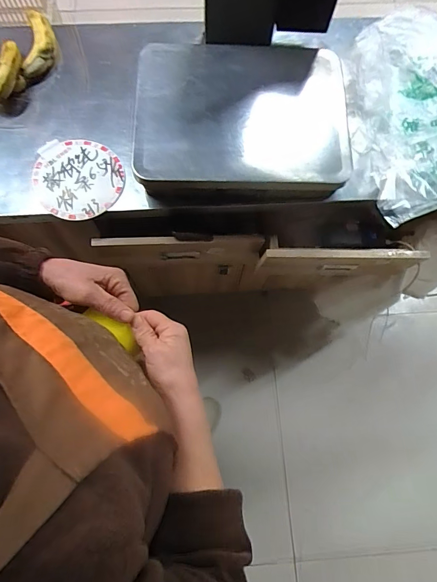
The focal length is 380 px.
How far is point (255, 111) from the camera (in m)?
0.675
